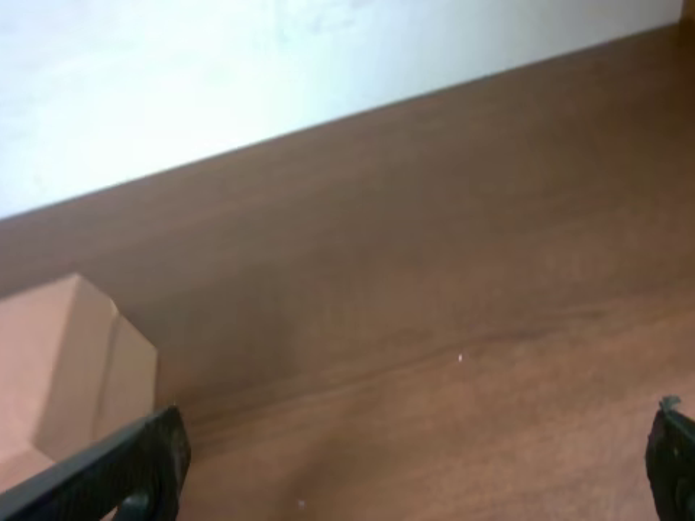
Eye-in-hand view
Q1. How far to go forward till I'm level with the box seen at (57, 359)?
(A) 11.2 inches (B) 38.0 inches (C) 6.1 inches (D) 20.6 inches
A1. C

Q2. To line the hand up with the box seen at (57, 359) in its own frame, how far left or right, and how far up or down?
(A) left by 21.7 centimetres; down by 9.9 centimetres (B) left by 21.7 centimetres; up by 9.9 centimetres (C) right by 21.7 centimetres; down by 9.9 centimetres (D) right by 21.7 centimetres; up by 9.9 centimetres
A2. A

